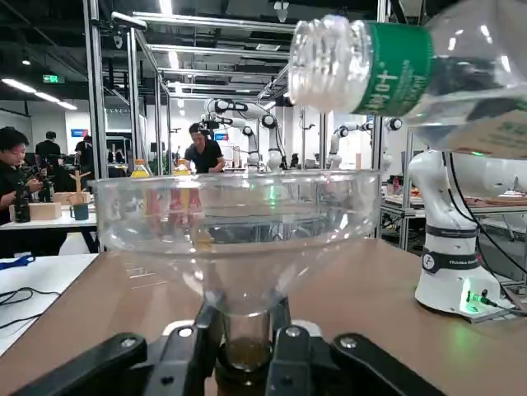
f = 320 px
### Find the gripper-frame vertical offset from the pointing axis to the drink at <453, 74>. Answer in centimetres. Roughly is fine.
up by 12 centimetres

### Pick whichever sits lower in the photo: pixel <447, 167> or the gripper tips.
the gripper tips

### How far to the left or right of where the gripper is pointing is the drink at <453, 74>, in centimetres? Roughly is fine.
right by 12 centimetres

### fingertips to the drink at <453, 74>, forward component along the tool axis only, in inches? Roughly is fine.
2 inches

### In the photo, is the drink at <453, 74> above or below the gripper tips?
above

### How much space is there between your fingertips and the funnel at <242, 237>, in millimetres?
68 millimetres

